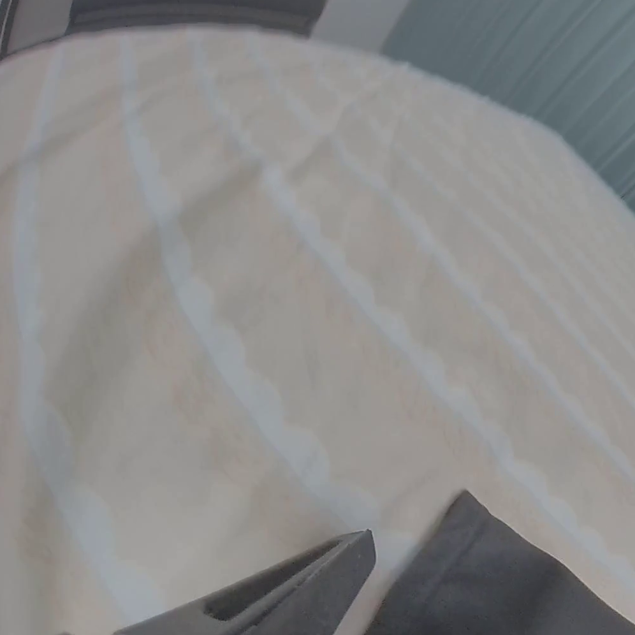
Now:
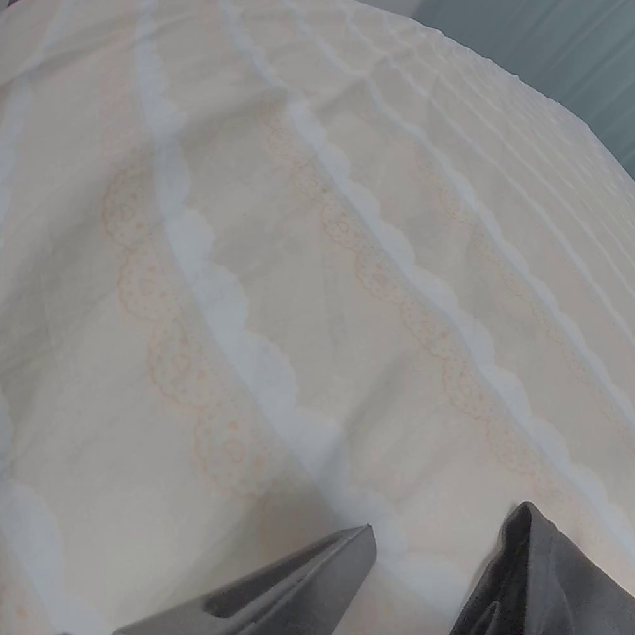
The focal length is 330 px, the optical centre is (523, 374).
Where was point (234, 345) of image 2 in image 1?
[237, 381]
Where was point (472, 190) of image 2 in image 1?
[430, 228]
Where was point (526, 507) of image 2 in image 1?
[463, 495]
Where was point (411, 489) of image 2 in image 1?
[372, 481]
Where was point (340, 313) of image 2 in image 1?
[315, 351]
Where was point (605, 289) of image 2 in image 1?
[562, 303]
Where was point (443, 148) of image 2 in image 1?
[403, 191]
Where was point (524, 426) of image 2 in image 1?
[469, 431]
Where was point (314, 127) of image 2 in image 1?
[287, 189]
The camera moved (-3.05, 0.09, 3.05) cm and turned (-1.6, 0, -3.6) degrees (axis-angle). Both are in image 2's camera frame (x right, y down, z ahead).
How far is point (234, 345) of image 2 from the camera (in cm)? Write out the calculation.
In image 1: (237, 381)
Lens distortion: too large to triangulate
Estimated depth ≈ 7.8 cm
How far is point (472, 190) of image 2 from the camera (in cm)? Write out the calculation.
In image 1: (430, 228)
Lens distortion: too large to triangulate
Estimated depth ≈ 20.9 cm
